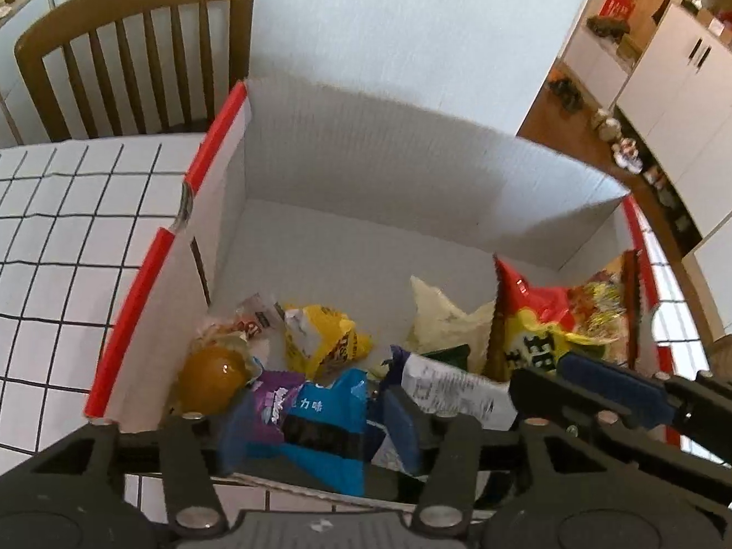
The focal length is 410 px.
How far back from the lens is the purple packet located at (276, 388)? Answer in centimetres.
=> 20.0
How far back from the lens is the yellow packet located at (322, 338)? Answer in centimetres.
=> 22.4
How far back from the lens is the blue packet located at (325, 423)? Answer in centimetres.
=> 19.7
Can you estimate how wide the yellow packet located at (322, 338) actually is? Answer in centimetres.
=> 3.5
